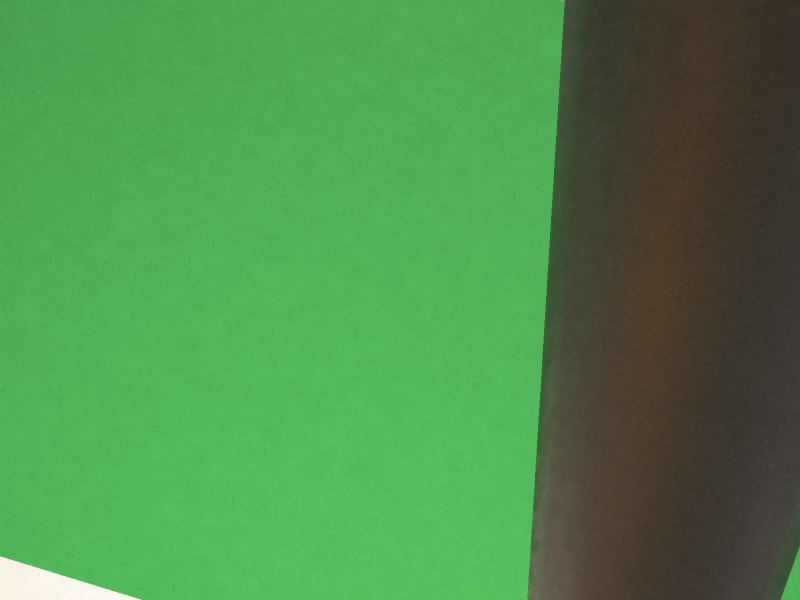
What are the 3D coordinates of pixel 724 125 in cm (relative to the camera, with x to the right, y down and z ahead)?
(5.6, -3.0, 17.0)

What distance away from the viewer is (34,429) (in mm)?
1644

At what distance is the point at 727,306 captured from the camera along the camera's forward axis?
194 mm

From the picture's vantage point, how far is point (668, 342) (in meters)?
0.205

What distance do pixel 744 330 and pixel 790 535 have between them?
0.086 metres

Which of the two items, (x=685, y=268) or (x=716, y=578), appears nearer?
(x=685, y=268)

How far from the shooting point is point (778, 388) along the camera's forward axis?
208mm

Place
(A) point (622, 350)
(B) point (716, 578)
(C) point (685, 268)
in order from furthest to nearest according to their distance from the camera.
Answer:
(B) point (716, 578), (A) point (622, 350), (C) point (685, 268)

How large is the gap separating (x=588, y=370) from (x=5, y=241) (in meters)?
1.945

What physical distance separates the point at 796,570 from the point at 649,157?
1.616 metres

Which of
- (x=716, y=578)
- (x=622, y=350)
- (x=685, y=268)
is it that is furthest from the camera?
(x=716, y=578)

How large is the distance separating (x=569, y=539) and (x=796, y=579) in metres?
1.502

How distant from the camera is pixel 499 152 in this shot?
2415mm

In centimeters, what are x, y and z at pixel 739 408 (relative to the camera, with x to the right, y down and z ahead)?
(7.3, 2.3, 21.1)

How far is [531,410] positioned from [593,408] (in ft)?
5.218

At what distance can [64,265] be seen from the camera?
1946 millimetres

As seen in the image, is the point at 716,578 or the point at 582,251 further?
the point at 716,578

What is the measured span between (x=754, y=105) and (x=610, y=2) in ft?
0.102

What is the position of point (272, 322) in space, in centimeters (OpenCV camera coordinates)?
(-24.5, 4.3, 189.3)

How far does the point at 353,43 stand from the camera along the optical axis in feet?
8.977

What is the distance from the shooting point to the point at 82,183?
7.031ft

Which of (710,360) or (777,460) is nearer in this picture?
(710,360)

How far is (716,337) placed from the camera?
200 mm
